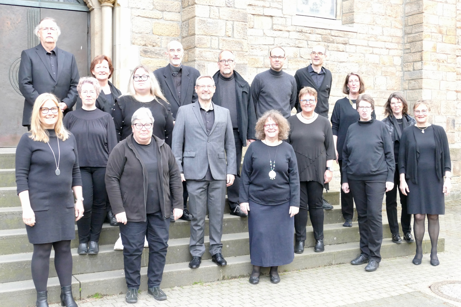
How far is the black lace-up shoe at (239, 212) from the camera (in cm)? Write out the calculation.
Edge pixels: (230, 210), (247, 215)
True size parallel to the image plane ≈ 18.7 cm
Size in pixels = sqrt((247 - 230)^2 + (215 - 210)^2) = 18 px
Focal length ≈ 590 px
Distance = focal length * true size / size in pixels = 590 * 18.7 / 18 = 612.9 cm
